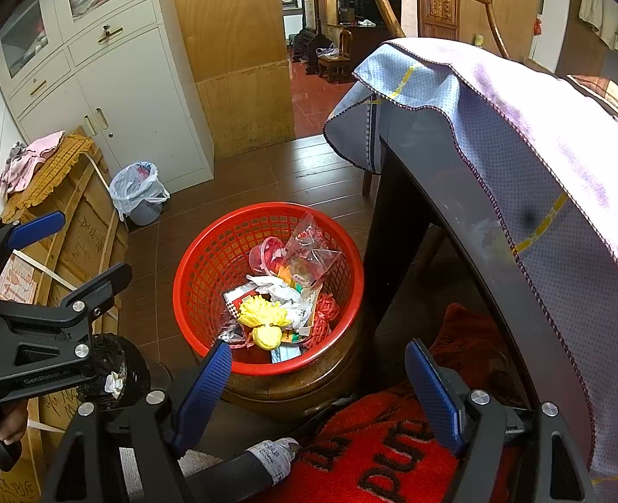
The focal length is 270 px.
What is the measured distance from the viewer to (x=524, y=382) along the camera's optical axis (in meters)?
0.127

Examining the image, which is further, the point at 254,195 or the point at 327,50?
the point at 327,50

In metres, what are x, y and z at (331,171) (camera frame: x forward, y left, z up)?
(1.304, -0.109, 0.401)

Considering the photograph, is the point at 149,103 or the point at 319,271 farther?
the point at 149,103

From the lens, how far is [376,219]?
0.396 m

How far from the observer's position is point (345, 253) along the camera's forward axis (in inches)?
11.62

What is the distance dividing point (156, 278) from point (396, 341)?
929 mm

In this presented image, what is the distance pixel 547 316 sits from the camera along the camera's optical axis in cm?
9.5

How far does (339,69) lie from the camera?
258.3 cm

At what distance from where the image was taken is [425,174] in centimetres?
21.5

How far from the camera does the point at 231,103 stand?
1341 millimetres

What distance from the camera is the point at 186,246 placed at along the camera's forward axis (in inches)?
41.31

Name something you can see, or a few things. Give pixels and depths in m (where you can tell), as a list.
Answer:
- round wooden stool [275, 390]: 0.362 m
- red mesh basket [210, 259]
- yellow wad [262, 320]: 0.286 m
- red mat [384, 477]: 0.153 m
- clear plastic bag [312, 255]
- dark table [449, 220]: 0.200 m

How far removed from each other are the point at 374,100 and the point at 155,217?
1.208 metres

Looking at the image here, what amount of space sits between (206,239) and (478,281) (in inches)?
11.57

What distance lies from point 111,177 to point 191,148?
439 millimetres

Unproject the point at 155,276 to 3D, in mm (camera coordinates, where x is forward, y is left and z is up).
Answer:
(966, 628, -90)

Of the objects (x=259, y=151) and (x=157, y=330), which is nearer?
(x=157, y=330)
